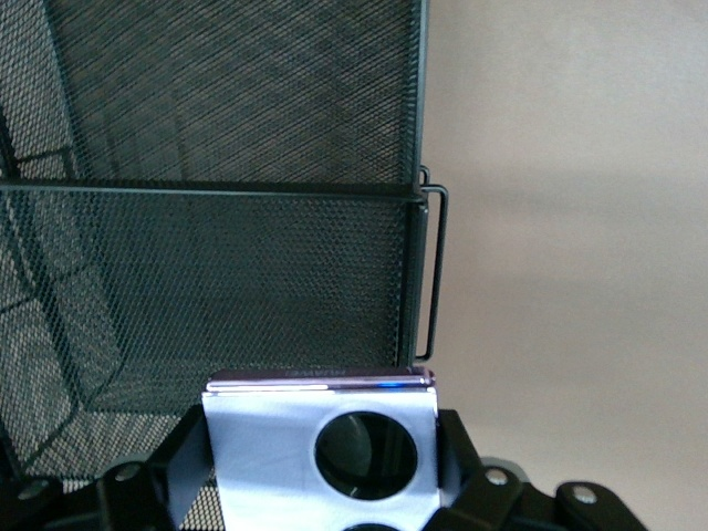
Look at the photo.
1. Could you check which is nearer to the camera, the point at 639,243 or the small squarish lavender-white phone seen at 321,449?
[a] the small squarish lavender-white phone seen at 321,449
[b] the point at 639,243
a
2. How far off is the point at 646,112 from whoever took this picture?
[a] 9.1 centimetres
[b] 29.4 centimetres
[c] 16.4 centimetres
b
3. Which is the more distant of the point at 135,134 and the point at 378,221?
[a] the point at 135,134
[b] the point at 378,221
a
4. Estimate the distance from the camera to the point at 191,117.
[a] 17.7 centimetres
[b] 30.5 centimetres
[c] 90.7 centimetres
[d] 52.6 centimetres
b
